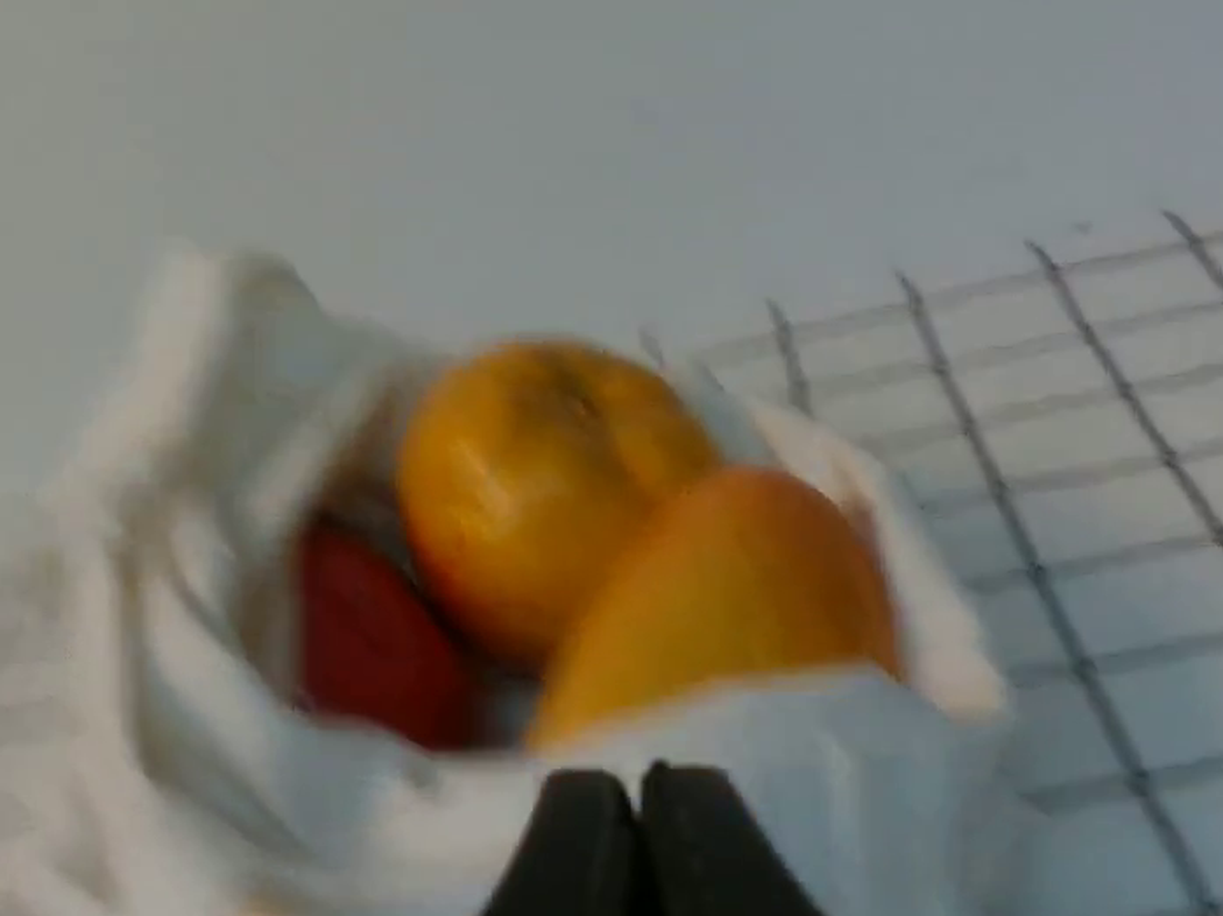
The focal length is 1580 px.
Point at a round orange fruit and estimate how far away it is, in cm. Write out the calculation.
Location: (538, 482)
Opposite edges: (430, 596), (632, 363)
Apparent size = √((632 - 430)² + (596 - 363)²) = 308 px
True size ≈ 7.6 cm
Depth = focal length × true size / apparent size = 1580 × 7.6 / 308 = 39.0 cm
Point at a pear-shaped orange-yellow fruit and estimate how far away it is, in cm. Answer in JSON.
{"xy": [731, 603], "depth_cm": 31.7}
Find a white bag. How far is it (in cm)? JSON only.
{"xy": [829, 745], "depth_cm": 28.6}
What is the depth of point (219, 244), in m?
0.555
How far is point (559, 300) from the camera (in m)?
0.572
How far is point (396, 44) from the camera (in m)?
0.520
